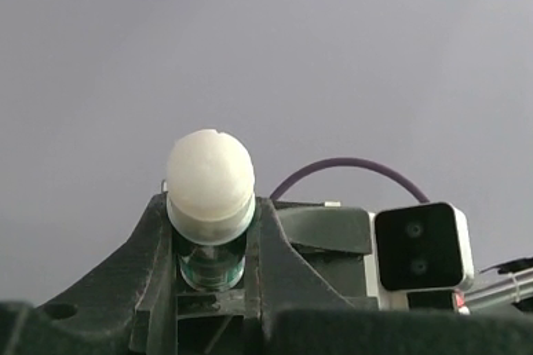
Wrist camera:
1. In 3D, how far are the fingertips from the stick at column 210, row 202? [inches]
Around 2 in, I'd say.
